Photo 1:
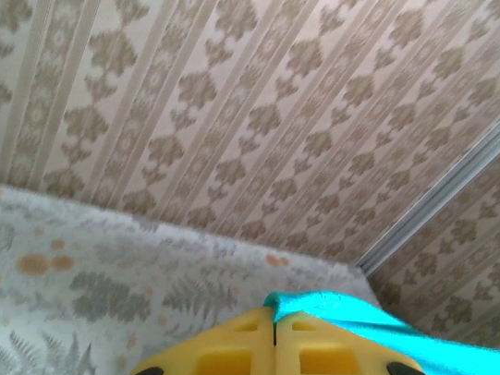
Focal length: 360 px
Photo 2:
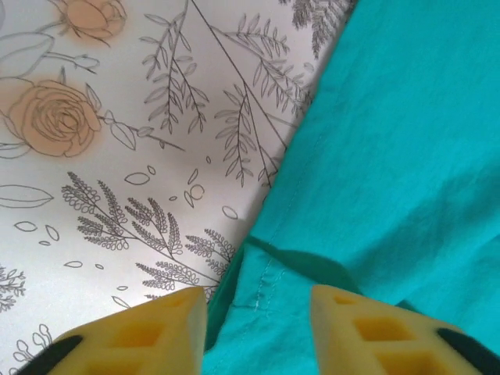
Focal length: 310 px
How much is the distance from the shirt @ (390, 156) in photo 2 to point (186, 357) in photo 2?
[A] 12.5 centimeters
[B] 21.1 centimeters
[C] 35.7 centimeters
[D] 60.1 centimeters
[A] 12.5 centimeters
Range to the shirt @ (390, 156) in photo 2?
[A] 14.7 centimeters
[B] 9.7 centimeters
[A] 14.7 centimeters
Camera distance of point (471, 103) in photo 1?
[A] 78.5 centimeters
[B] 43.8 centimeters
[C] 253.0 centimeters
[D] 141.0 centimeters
[A] 78.5 centimeters
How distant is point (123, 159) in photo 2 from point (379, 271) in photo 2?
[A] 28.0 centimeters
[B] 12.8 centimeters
[B] 12.8 centimeters
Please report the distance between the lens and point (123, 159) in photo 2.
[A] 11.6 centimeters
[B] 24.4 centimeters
[A] 11.6 centimeters
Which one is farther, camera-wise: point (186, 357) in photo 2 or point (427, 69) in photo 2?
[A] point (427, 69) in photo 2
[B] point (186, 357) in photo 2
[A] point (427, 69) in photo 2
